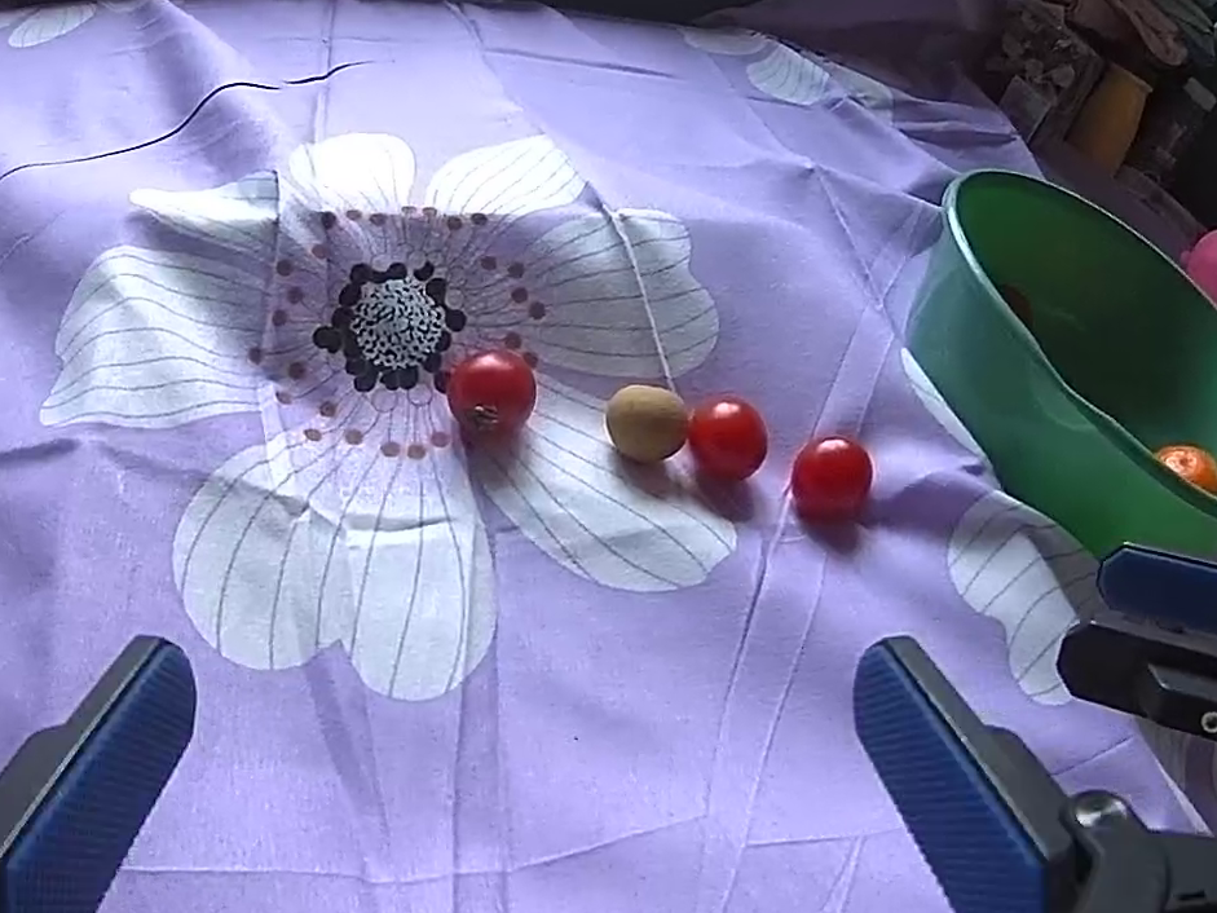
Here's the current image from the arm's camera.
toward the brownish kiwi, the camera-relative depth direction for the purple flowered cloth @ (404, 803): farther
Measured against the brownish kiwi, the purple flowered cloth @ (404, 803) falls to the left in the image.
Toward the brownish kiwi, the purple flowered cloth @ (404, 803) must move in the image in this vertical direction: up.
